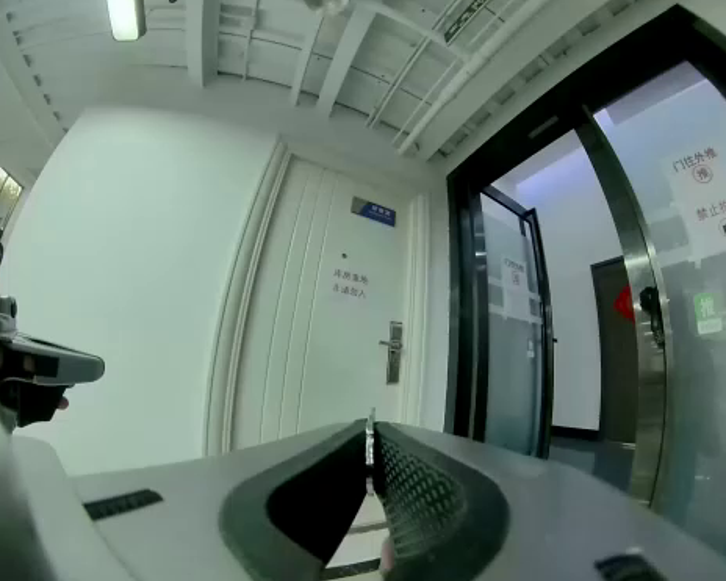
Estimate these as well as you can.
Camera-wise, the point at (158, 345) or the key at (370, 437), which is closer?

the key at (370, 437)

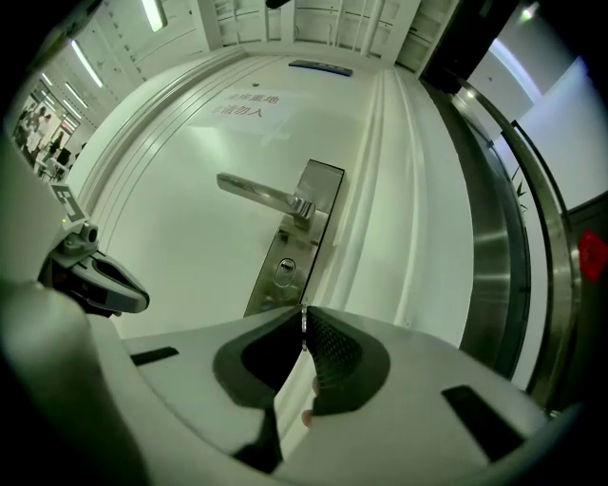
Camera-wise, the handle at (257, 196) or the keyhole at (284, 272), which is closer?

the handle

